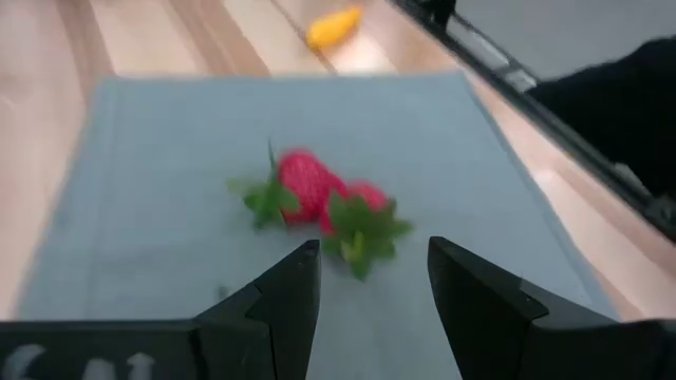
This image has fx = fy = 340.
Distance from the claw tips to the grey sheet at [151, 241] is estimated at 101 mm.
